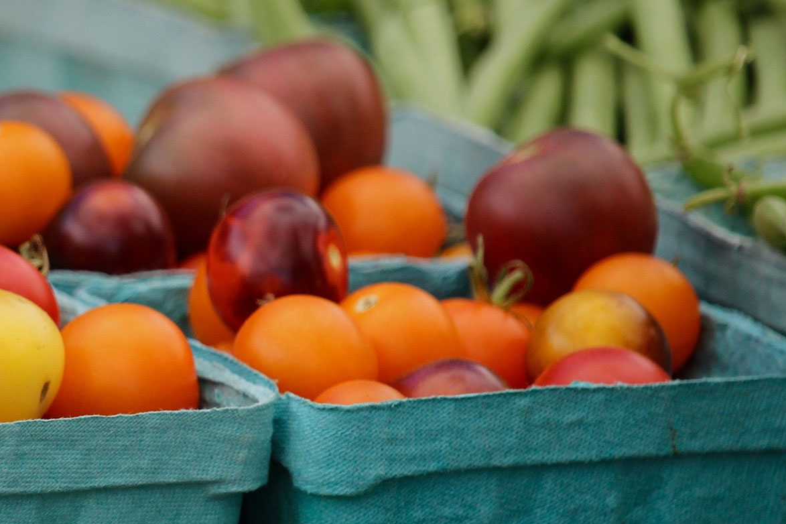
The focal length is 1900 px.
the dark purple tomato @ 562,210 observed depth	0.456 m
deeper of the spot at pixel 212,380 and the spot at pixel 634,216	the spot at pixel 634,216
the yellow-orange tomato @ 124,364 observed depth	0.376 m
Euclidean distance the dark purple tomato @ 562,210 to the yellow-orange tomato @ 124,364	0.137 m
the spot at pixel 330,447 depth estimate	0.358 m
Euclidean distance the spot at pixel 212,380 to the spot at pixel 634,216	0.134 m
